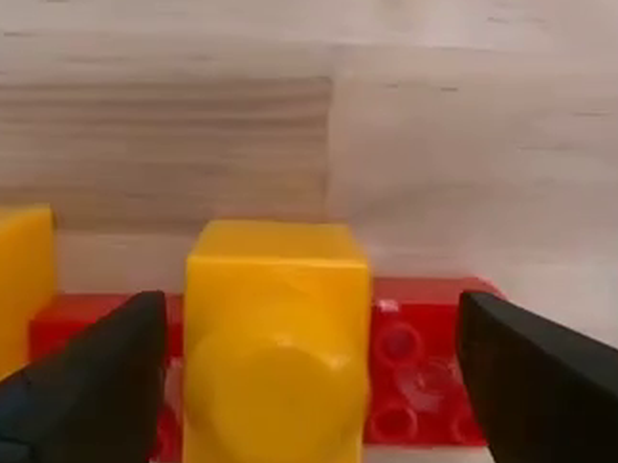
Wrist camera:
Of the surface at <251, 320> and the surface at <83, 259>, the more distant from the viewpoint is the surface at <83, 259>.
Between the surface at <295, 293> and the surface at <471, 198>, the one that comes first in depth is the surface at <295, 293>.
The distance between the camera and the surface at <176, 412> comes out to 12.4 centimeters.
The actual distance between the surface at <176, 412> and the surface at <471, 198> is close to 8.0 centimeters.
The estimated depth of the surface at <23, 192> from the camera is 13.8 centimeters.
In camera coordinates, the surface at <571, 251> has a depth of 14.9 centimeters.
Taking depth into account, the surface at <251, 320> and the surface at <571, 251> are 8.8 centimeters apart.
